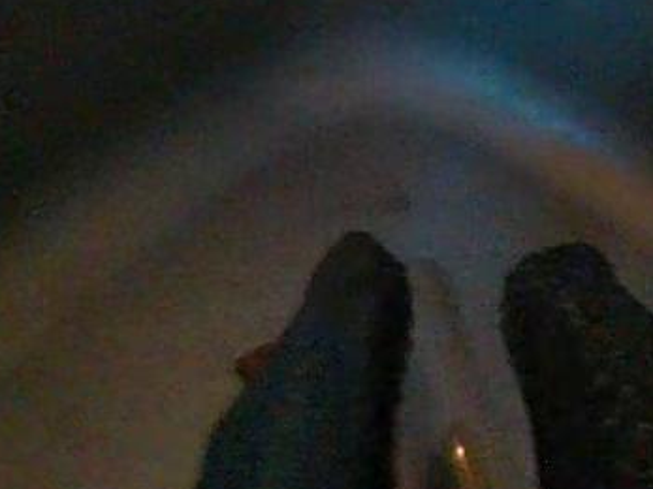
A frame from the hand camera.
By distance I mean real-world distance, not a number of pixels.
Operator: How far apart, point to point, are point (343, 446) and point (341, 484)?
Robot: 0.3 centimetres
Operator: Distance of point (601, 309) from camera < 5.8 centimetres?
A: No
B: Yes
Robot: A: No
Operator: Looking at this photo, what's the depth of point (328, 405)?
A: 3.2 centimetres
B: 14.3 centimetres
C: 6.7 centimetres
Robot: C: 6.7 centimetres
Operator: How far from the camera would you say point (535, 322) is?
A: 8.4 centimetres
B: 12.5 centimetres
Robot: A: 8.4 centimetres
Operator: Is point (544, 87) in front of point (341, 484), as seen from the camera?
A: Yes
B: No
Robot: B: No
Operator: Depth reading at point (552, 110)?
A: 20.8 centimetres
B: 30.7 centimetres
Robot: B: 30.7 centimetres
